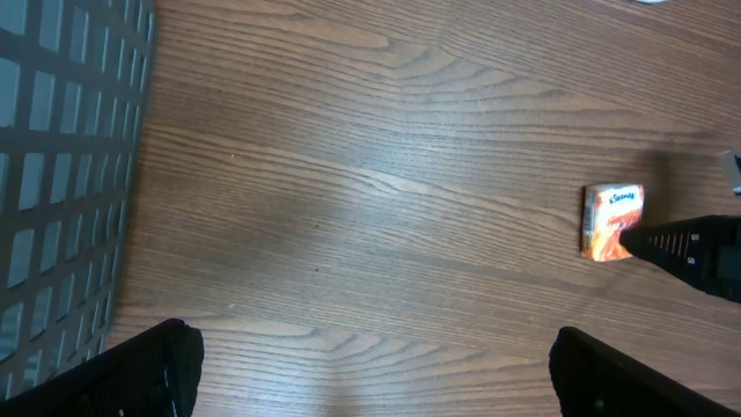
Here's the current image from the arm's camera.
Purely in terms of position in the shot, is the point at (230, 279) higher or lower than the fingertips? higher
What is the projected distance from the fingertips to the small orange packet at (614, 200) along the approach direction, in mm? 276 mm
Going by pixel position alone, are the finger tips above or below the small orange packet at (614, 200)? below
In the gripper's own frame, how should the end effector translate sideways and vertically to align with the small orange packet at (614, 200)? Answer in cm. 24.6 cm right / 8.7 cm down
